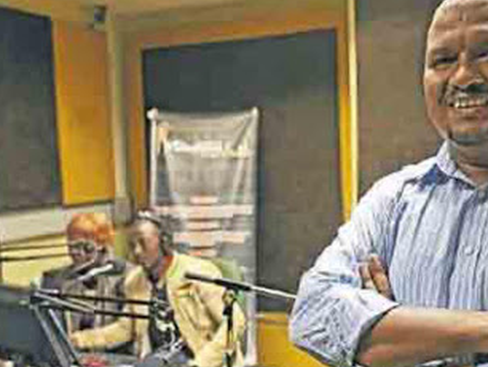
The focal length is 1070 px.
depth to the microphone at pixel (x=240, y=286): 2.46 meters
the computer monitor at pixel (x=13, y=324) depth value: 3.07 meters
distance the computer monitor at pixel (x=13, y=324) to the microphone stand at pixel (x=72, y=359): 0.36 meters
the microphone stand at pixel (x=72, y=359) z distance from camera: 2.78 meters
